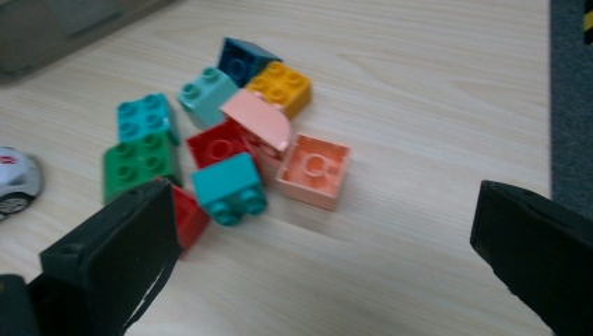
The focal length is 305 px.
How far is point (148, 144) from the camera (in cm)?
17.5
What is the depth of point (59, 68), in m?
0.246
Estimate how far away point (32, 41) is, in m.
0.257
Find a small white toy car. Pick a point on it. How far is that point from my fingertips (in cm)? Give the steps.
Where the fingertips would meet: at (319, 186), depth: about 11.2 cm
Small white toy car: at (16, 181), depth: about 17.8 cm
Ahead = object depth - fingertip depth = 17.8 - 11.2 = 6.6 cm
Right of the fingertips: about -17.4 cm
Down from the fingertips: about 0.1 cm
Distance = sqrt(ahead^2 + right^2 + down^2) = sqrt(6.6^2 + (-17.4)^2 + 0.1^2) = 18.6 cm
